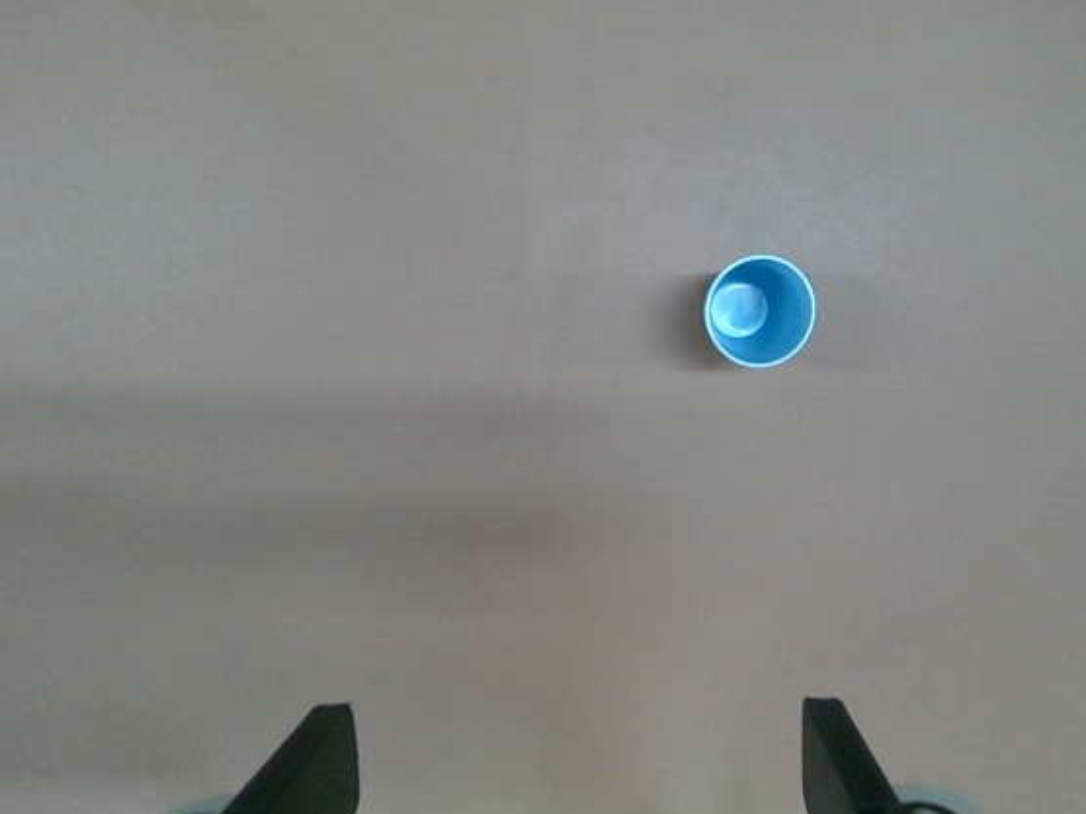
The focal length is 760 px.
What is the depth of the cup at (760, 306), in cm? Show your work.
Physical size: about 8.6 cm
Edges: (760, 256), (760, 367)
Size in the image = 367 - 256 = 111 px
Depth = focal length * physical size / size in the image = 760 * 8.6 / 111 = 58.9 cm
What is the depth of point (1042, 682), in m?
0.70
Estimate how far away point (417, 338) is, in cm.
64.6
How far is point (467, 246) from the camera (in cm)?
63.1
